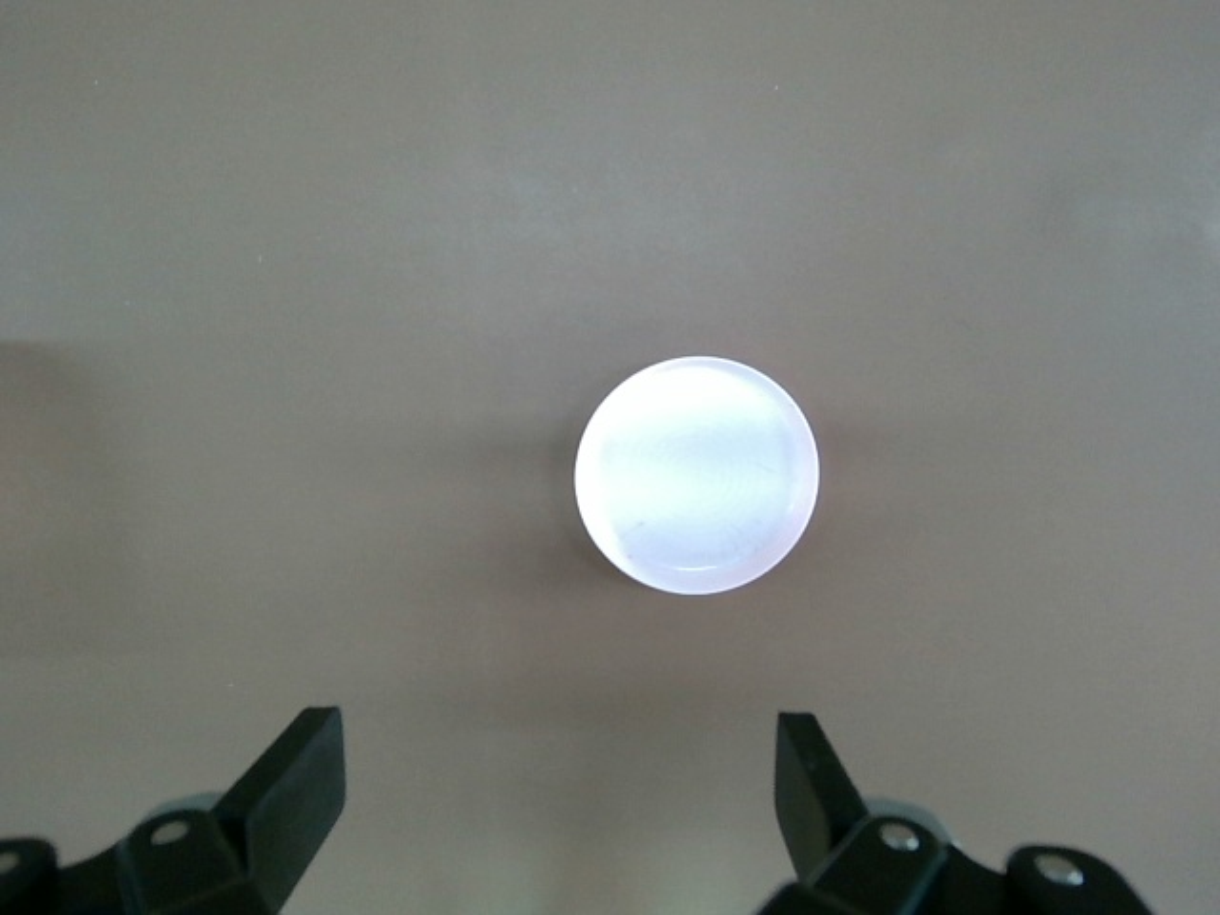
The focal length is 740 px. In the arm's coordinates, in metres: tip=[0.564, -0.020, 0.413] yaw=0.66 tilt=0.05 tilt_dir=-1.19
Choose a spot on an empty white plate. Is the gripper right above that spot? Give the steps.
Empty white plate: pixel (694, 475)
Going straight down, the gripper lands at: (602, 449)
Offset right in the image ≈ 0.070 m
Offset up in the image ≈ -0.022 m
Image right, in the arm's axes = (cos(yaw), sin(yaw)) = (cos(0.66), sin(0.66)) = (0.790, 0.613)
Image up, in the arm's axes = (-sin(yaw), cos(yaw)) = (-0.613, 0.790)
Move = offset right × image right + offset up × image up = 0.070 × (0.790, 0.613) + (-0.022) × (-0.613, 0.790) = (0.069, 0.026) m
Target = tip + move = (0.564, -0.020) + (0.069, 0.026) = (0.633, 0.006) m
Length of the move = √(0.069² + 0.026²) = 0.074 m
Lined up (within 0.02 m)? 0.074 ≥ 0.02, so no
